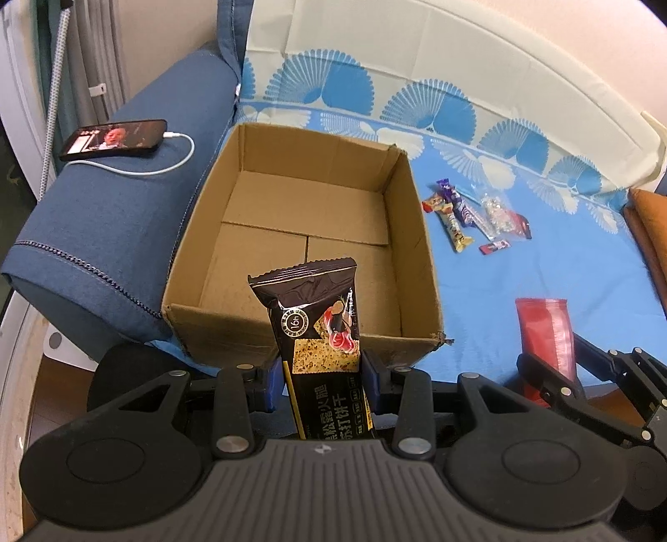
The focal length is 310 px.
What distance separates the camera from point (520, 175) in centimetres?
76.9

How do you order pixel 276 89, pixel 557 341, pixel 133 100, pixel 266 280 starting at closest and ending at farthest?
1. pixel 266 280
2. pixel 557 341
3. pixel 133 100
4. pixel 276 89

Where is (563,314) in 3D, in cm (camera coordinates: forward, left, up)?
(17.7, -17.4, -2.6)

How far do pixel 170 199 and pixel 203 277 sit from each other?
116 mm

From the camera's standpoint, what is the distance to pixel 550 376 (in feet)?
0.477

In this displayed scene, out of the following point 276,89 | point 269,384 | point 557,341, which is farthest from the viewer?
point 276,89

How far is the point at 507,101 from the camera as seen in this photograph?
65.4 centimetres

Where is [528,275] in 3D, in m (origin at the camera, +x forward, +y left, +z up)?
(0.551, -0.426, 0.007)

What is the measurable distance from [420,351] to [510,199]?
60.7 cm

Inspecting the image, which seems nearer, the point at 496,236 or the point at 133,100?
the point at 133,100

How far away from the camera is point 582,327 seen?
0.499m

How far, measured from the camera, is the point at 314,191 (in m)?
0.531

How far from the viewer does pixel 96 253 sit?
259 mm

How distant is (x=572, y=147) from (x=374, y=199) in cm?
79.6

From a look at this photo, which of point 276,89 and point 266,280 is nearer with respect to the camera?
point 266,280

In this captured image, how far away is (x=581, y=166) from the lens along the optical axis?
2.447ft

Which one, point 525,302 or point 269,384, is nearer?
point 269,384

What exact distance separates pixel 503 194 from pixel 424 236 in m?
0.490

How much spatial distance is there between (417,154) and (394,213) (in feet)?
1.042

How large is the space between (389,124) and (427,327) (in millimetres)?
617

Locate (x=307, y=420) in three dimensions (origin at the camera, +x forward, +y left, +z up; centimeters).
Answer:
(14.0, 0.9, -6.9)

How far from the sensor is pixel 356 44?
1.906 ft

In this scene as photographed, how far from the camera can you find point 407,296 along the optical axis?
0.400m
